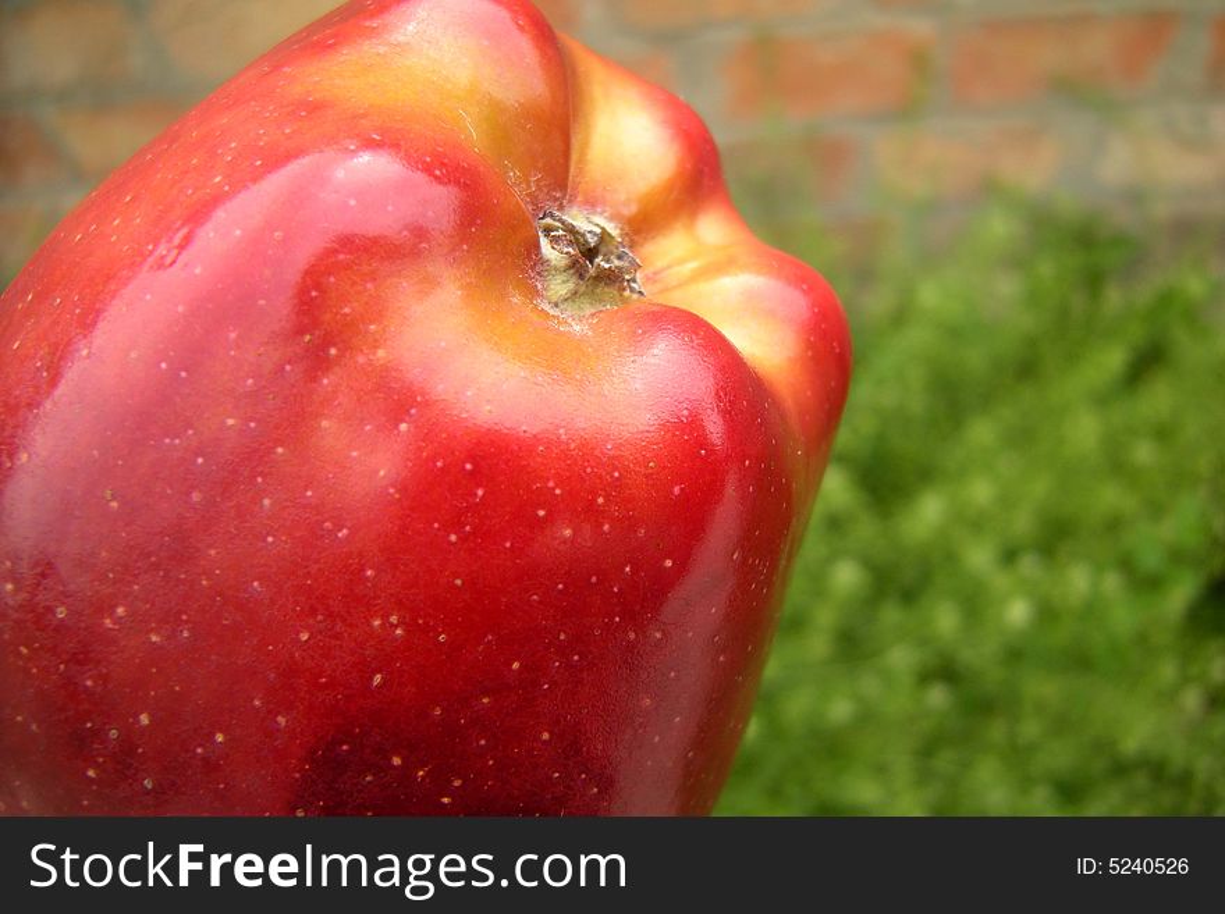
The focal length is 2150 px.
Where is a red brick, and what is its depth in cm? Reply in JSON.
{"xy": [1058, 54], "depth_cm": 206.3}
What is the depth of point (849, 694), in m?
1.69
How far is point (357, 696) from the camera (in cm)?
94.1
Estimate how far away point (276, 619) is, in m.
0.94
